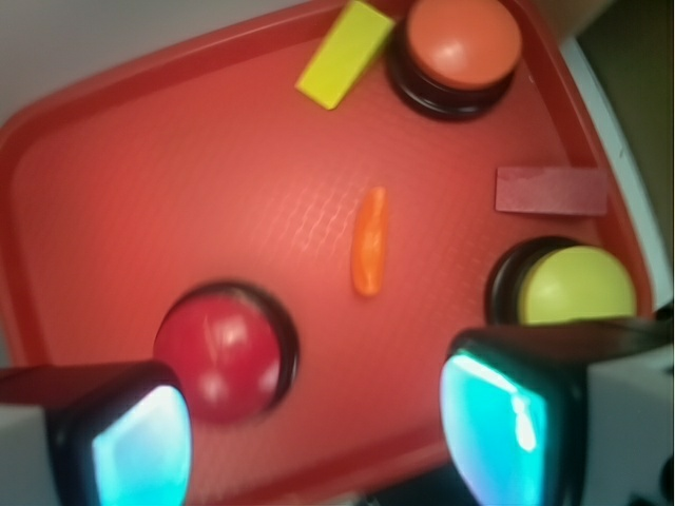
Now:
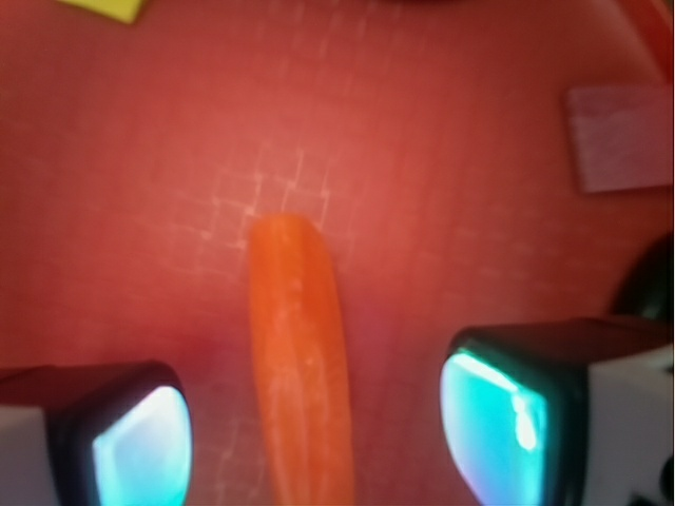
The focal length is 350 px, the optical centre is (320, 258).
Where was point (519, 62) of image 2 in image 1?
[478, 153]
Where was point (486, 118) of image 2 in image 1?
[458, 173]
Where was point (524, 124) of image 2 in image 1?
[474, 178]
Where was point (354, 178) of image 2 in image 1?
[401, 185]
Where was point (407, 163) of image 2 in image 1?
[422, 184]
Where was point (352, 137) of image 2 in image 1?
[404, 170]
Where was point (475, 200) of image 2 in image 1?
[446, 203]
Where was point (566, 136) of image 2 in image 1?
[492, 186]
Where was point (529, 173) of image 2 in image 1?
[472, 197]
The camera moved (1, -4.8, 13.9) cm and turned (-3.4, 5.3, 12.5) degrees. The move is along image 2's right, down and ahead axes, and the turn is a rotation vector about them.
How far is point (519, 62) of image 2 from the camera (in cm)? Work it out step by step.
Same point in image 1: (478, 153)
Lens distortion: too large to triangulate
Estimated depth ≈ 8.9 cm
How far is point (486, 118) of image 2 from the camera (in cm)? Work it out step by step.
Same point in image 1: (458, 173)
Lens distortion: small
Without the rotation = (458, 173) rotated by (3.4, -5.3, -12.5) degrees = (401, 129)
Shift in x = 401 − 486 = -85 px
Pixels from centre = 401 − 320 = 81 px
Depth = (focal length × move right − pixels from centre × move ahead) ÷ shift = (350 × 1 − 81 × 13.9) ÷ (-85) = (350 − 1125.9) ÷ (-85) = -775.9 ÷ (-85) = 9.1 cm
